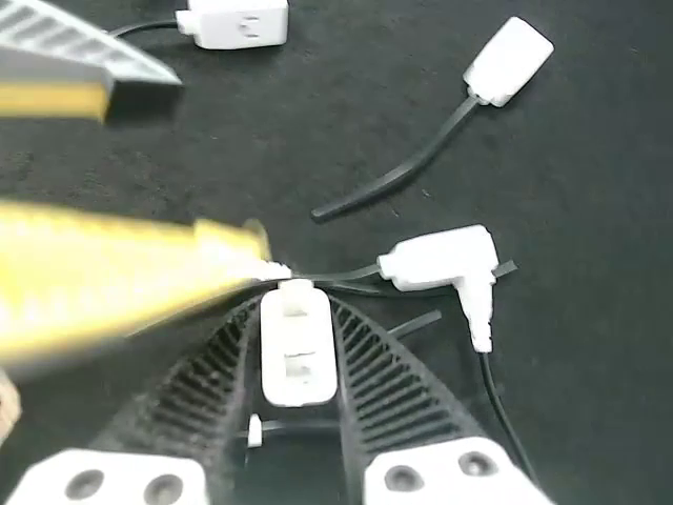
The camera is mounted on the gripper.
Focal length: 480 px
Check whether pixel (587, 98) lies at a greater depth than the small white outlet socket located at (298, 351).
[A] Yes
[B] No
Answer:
[A] Yes
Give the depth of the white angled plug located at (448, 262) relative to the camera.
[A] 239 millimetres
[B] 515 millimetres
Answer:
[A] 239 millimetres
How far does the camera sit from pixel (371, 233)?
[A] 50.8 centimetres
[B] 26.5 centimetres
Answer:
[B] 26.5 centimetres
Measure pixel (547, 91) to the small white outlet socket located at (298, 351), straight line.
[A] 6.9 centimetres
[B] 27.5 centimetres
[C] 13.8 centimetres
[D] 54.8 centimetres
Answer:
[B] 27.5 centimetres
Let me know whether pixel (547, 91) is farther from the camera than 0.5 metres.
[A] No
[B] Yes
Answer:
[A] No
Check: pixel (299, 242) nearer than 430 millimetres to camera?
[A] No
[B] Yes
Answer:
[B] Yes
